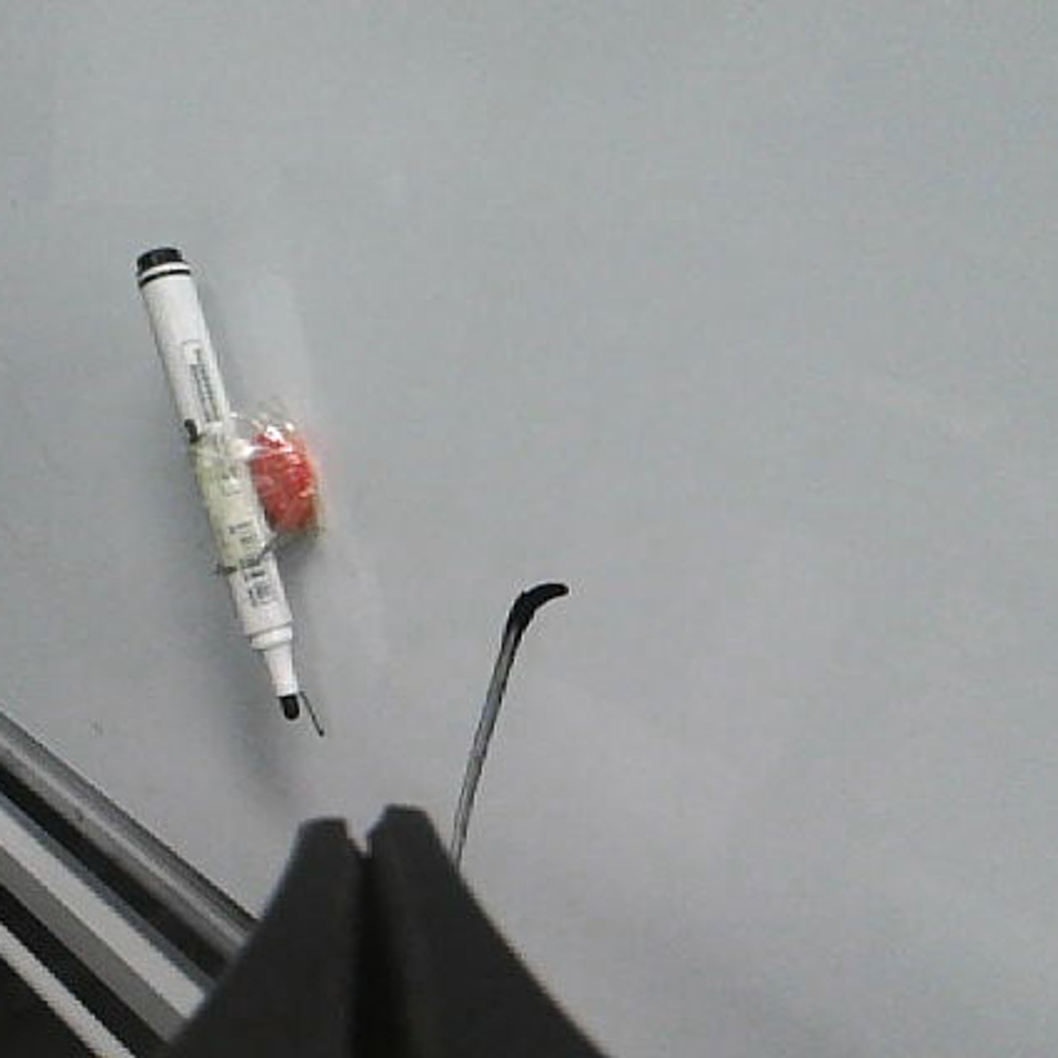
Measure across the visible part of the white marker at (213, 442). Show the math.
Physical size ≈ 13.6 cm
Opposite edges: (158, 251), (294, 716)
Size in pixels = sqrt((294 - 158)^2 + (716 - 251)^2) = 484 px
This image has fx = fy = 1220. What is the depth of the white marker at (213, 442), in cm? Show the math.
Distance from the camera = focal length * physical size / size in pixels = 1220 * 13.6 / 484 = 34.3 cm
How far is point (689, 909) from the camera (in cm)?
28.3
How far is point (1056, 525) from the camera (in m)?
0.217
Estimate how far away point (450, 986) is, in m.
0.082
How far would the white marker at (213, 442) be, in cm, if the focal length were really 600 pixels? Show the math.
Distance from the camera = focal length * physical size / size in pixels = 600 * 13.6 / 484 = 16.9 cm
